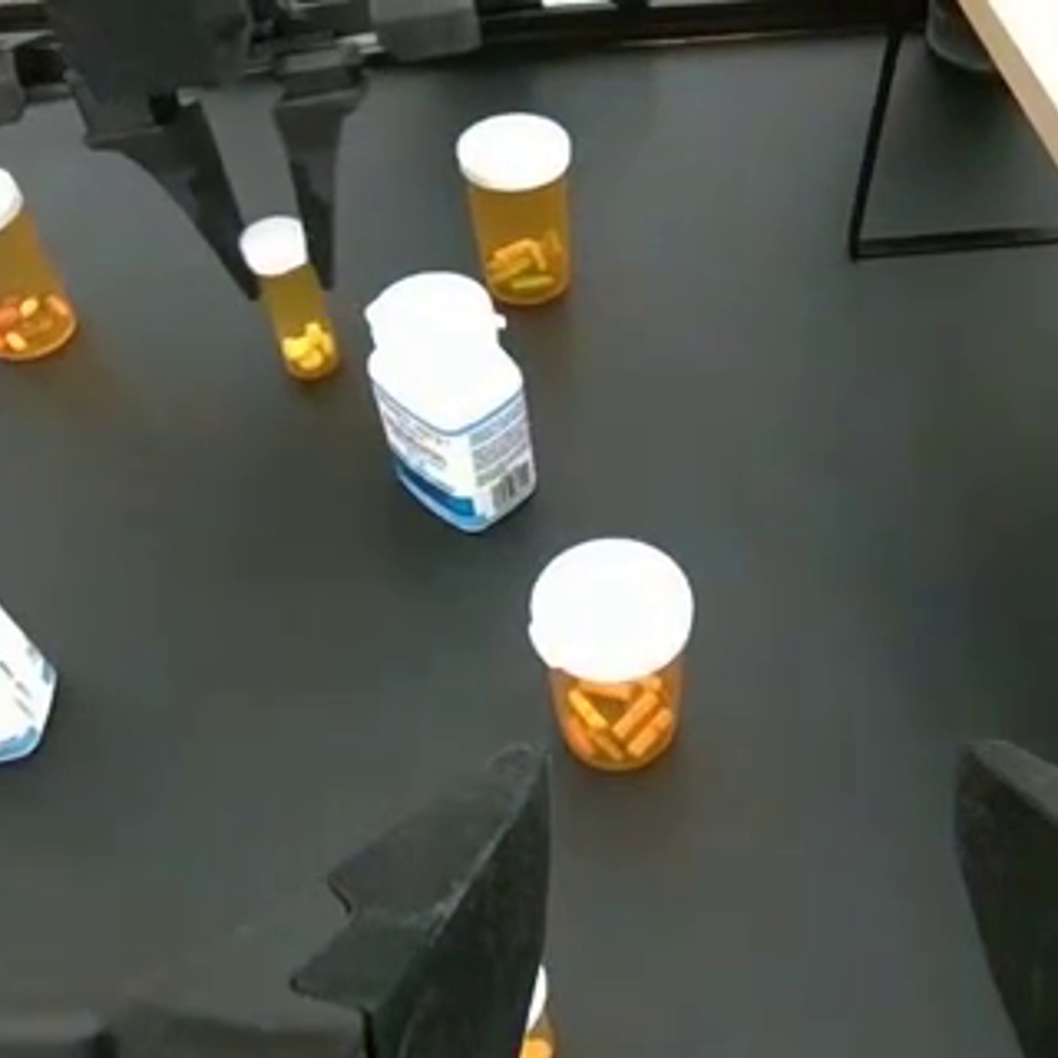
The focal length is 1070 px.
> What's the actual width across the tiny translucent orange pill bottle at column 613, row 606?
A grasp on the tiny translucent orange pill bottle at column 613, row 606 requires a jaw opening of about 0.038 m.
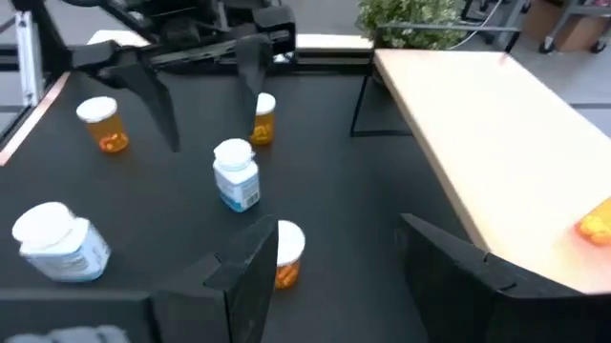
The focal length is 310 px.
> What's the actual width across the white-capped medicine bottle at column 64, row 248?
A grasp on the white-capped medicine bottle at column 64, row 248 requires a jaw opening of about 0.062 m.
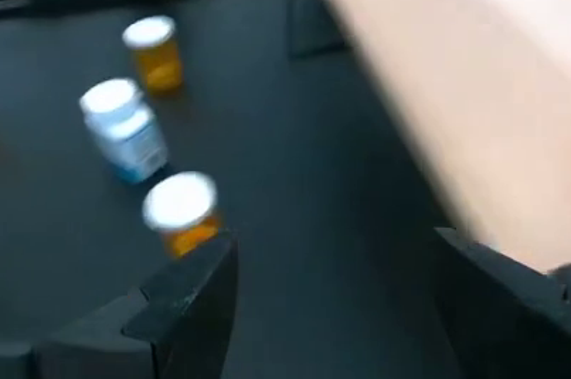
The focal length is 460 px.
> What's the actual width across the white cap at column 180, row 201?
A grasp on the white cap at column 180, row 201 requires a jaw opening of about 0.050 m.
